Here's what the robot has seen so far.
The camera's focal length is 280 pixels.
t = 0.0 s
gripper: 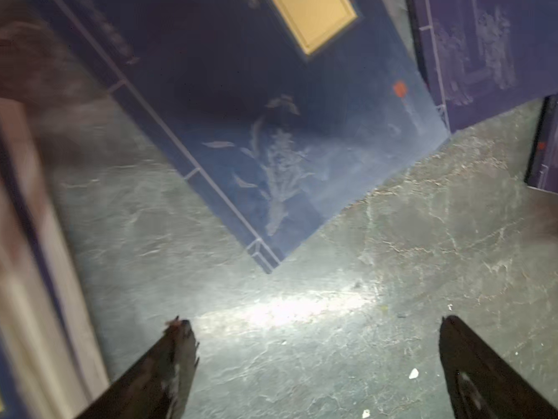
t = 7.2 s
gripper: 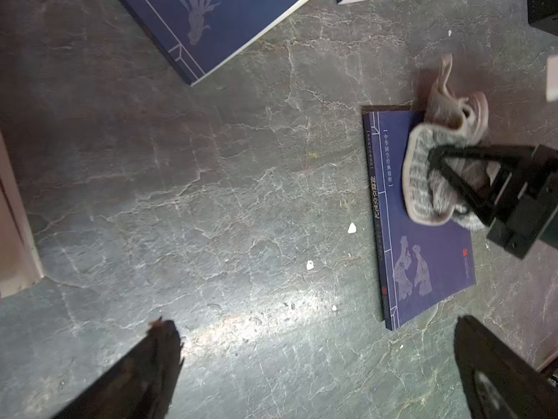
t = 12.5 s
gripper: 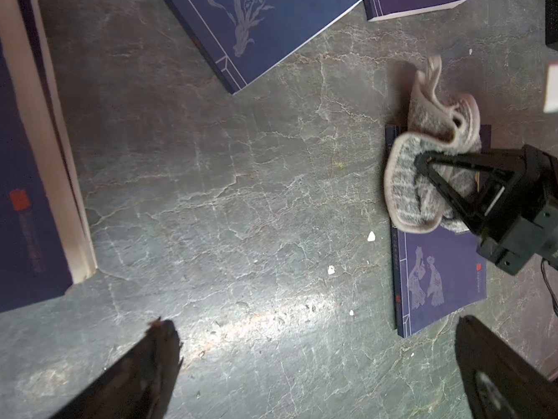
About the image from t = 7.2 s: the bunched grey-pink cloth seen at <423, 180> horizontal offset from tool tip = 4 inches right
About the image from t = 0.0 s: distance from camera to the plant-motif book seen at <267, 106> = 6 inches
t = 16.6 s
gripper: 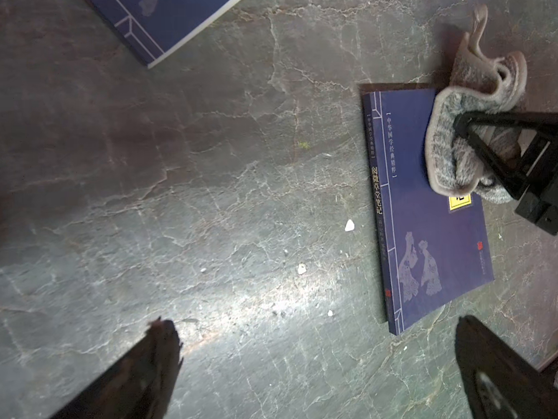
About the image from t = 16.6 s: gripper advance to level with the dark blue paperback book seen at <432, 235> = 6 inches
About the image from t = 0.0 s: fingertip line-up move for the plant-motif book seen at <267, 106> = 1 inch left, 2 inches up
